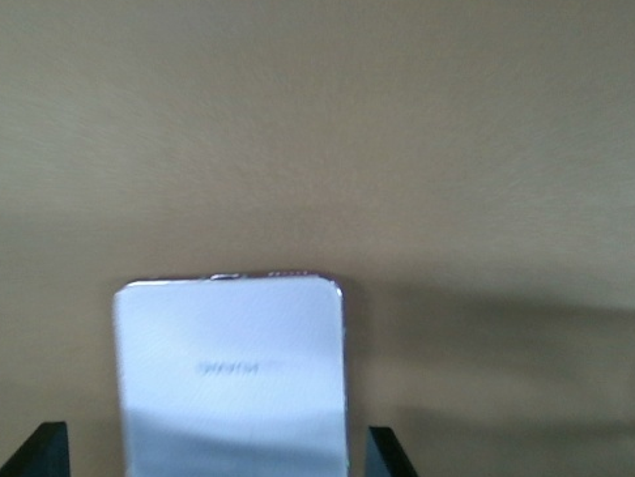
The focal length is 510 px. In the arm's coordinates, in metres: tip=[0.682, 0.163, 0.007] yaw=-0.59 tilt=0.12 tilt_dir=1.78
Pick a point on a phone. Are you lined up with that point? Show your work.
Phone: at (230, 403)
Spot straight below the gripper: (224, 432)
Gap right in the picture ≈ 0.002 m
Gap up in the picture ≈ 0.010 m
Picture right, in the arm's axes = (cos(yaw), sin(yaw)) = (cos(-0.59), sin(-0.59)) = (0.831, -0.556)
Picture up, in the arm's axes = (-sin(yaw), cos(yaw)) = (0.556, 0.831)
Move = gap right × picture right + gap up × picture up = 0.002 × (0.831, -0.556) + 0.010 × (0.556, 0.831) = (0.007, 0.007) m
Target = tip + move = (0.682, 0.163) + (0.007, 0.007) = (0.689, 0.170) m
Length of the move = √(0.007² + 0.007²) = 0.010 m
Lined up (within 0.02 m)? 0.010 < 0.02, so yes
